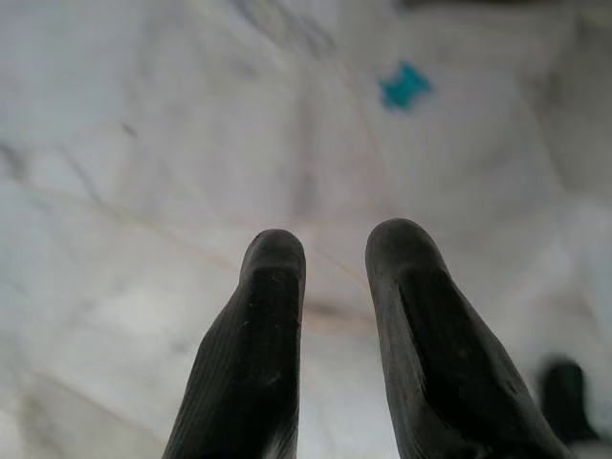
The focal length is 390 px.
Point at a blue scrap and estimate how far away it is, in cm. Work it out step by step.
Pixel: (406, 85)
Endpoints: (391, 76), (413, 101)
Apparent size = sqrt((413 - 391)^2 + (101 - 76)^2) = 33 px
Actual size ≈ 6.5 cm
Depth = focal length * actual size / apparent size = 390 * 6.5 / 33 = 76.8 cm
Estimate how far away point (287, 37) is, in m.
0.764
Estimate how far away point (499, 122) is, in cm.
76.6
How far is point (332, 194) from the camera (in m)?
0.698
